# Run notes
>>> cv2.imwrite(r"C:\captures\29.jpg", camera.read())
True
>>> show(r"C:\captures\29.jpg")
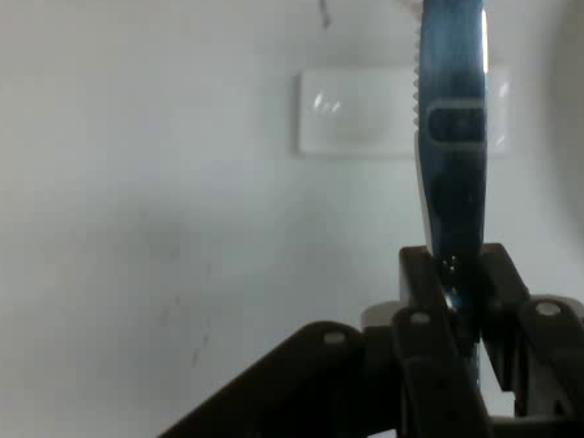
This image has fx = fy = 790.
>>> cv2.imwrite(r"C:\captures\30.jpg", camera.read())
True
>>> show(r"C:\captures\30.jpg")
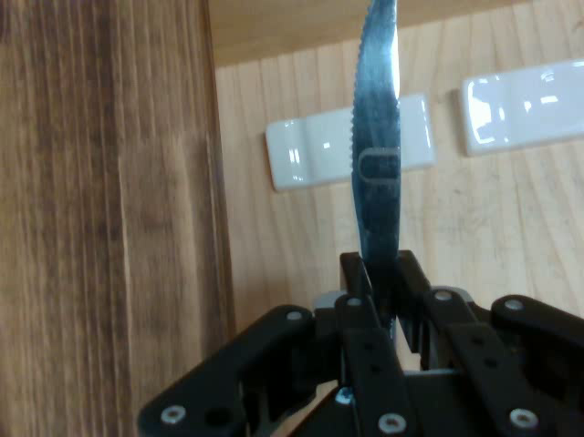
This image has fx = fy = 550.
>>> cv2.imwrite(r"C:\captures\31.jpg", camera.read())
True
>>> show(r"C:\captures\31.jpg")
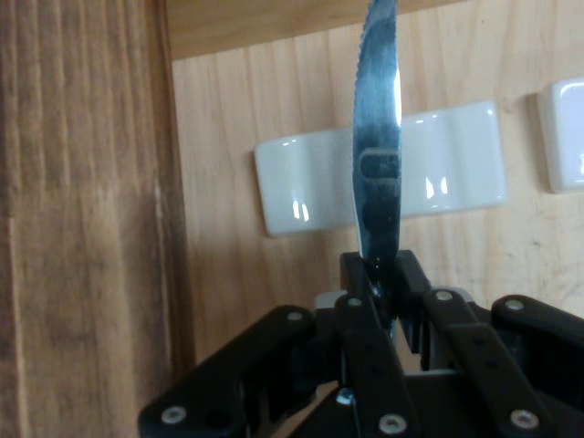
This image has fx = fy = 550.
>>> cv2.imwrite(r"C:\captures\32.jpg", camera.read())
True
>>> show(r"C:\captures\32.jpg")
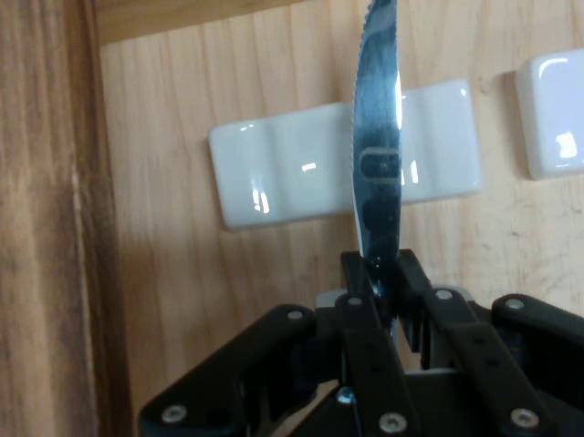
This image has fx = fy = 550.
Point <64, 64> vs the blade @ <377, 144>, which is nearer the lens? The nearer one is point <64, 64>.
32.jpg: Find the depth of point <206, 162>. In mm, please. 242 mm, roughly.
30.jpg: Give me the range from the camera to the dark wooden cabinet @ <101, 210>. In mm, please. The dark wooden cabinet @ <101, 210> sits about 277 mm away.
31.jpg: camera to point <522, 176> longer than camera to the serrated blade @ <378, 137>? Yep.
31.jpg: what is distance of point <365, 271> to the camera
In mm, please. The depth is 177 mm.
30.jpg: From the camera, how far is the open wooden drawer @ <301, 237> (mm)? The camera is 360 mm from the open wooden drawer @ <301, 237>.
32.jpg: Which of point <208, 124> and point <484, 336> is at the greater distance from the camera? The more distant is point <208, 124>.
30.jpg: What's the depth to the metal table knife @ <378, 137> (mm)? Roughly 170 mm.
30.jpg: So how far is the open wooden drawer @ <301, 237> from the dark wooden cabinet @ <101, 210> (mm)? About 132 mm apart.
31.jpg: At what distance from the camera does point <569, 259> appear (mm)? Around 230 mm.
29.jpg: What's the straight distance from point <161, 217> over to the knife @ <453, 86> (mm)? Around 165 mm, point to point.
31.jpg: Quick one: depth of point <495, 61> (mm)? That's 244 mm.
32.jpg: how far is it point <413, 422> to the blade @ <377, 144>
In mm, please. It's about 101 mm.
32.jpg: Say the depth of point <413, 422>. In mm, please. Maybe 90 mm.
